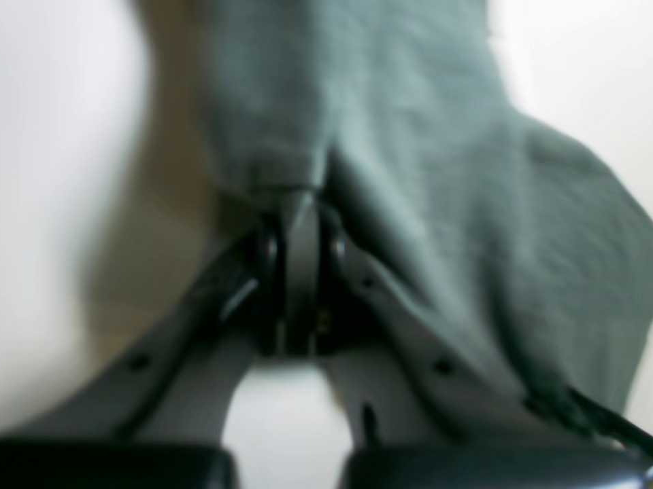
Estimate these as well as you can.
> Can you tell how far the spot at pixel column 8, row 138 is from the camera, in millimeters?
About 118 mm.
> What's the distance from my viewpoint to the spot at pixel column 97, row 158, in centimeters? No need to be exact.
About 13 cm.
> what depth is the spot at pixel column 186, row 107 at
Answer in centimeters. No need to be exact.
About 15 cm.
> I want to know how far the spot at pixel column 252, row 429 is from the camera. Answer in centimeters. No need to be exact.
About 17 cm.
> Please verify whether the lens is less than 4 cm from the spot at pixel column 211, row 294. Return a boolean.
False
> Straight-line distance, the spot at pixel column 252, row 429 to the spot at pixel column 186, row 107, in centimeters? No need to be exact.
About 15 cm.
